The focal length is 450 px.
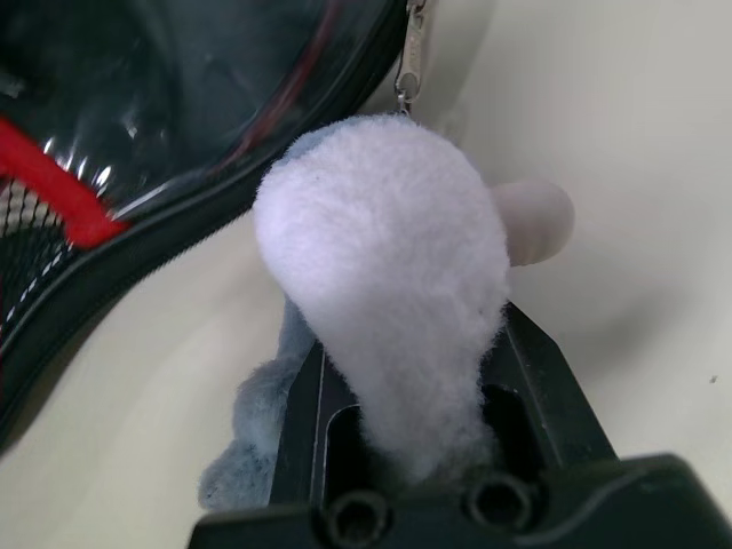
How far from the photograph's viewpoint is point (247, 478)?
78mm

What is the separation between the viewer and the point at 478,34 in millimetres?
140

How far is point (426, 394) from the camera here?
0.058 meters

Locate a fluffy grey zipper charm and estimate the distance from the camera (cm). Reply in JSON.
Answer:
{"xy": [388, 286], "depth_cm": 5.6}

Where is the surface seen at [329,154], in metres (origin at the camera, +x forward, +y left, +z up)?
(0.059, 0.004, 0.016)

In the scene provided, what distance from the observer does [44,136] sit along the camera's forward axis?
0.129 m

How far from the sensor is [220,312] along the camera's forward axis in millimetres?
133

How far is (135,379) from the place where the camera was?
135 millimetres

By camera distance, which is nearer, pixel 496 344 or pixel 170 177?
pixel 496 344

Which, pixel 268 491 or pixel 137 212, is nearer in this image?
pixel 268 491

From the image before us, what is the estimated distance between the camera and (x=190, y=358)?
0.439 feet

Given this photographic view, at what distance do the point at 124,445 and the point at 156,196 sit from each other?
76mm

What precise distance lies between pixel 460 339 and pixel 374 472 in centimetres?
2.3

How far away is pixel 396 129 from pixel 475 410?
39 mm

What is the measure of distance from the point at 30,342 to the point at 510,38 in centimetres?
17.2

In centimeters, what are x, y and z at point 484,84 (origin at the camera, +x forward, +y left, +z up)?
(13.8, -3.8, 5.9)

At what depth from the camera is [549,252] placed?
10.7 centimetres
